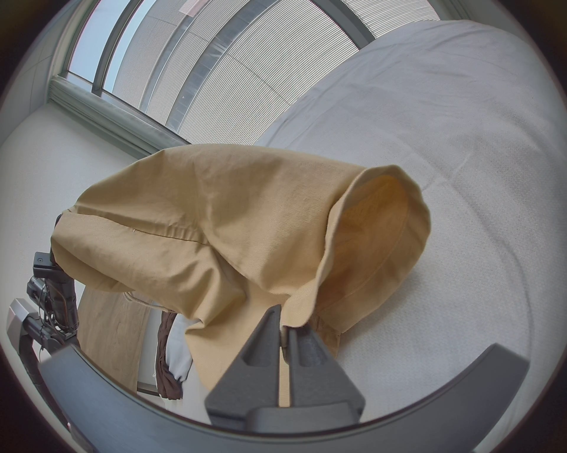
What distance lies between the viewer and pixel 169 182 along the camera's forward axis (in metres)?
0.149

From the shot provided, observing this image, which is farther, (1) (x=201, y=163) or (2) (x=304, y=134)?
(2) (x=304, y=134)

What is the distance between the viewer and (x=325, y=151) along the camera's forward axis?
212mm

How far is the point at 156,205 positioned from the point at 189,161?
0.256 feet

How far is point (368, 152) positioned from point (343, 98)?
0.236 m

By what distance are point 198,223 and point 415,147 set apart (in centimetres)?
23.0

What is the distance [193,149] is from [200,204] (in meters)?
0.057

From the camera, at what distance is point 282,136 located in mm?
439

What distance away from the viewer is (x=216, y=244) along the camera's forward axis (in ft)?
0.452

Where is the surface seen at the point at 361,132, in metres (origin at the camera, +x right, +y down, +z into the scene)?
(0.104, -0.125, 0.169)

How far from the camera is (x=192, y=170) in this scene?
0.133 metres

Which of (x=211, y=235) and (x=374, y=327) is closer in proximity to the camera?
(x=374, y=327)

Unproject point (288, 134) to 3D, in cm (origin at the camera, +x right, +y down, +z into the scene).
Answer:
(1.5, -26.7, 40.3)

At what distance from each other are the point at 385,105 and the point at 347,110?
0.287 feet

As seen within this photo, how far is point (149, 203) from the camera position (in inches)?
6.02

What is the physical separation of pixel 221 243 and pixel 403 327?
0.491 feet

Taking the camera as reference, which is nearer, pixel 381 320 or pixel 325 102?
pixel 381 320

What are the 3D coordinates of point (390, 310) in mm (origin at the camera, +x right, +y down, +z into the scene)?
(67, 53, 76)

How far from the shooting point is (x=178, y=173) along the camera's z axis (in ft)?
0.465

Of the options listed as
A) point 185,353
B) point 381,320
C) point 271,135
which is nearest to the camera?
point 381,320

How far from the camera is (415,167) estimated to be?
0.319 feet

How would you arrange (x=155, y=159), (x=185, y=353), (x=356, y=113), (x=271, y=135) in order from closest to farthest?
(x=155, y=159) < (x=356, y=113) < (x=185, y=353) < (x=271, y=135)

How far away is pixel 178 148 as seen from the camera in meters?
0.141
